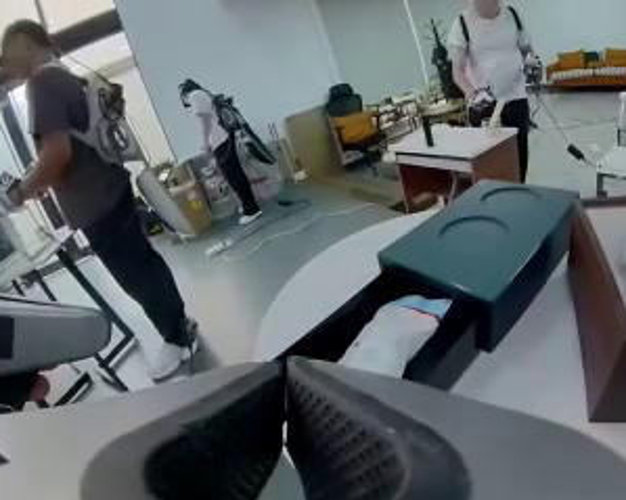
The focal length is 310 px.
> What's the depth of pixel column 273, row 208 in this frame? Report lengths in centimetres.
About 316 cm from the camera.
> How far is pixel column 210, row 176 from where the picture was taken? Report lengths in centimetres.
326 cm, roughly.
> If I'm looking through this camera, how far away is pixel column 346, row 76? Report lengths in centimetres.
Maybe 425 cm.
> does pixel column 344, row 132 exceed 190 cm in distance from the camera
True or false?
True
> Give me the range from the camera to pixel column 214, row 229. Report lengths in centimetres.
About 314 cm from the camera.
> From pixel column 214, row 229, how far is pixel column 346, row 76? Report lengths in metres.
Roughly 3.03 m.
